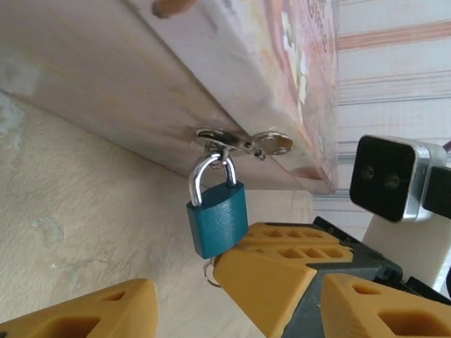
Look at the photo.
Input: fingertips to the padlock located at (217, 219), forward component along the gripper's axis only?
Options: 1.5 inches | 0.8 inches
Output: 1.5 inches
